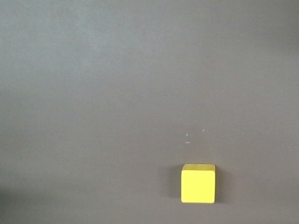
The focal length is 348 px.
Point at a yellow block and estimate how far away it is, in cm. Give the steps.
Position in the image: (198, 184)
Edge pixels: (180, 183), (216, 183)
Size in pixels = 216 − 180 = 36 px
Real size ≈ 5.1 cm
Depth = focal length × real size ÷ size in pixels = 348 × 5.1 ÷ 36 = 49.3 cm
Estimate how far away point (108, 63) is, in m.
0.55
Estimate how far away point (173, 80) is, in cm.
54.0
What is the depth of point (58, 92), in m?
0.56
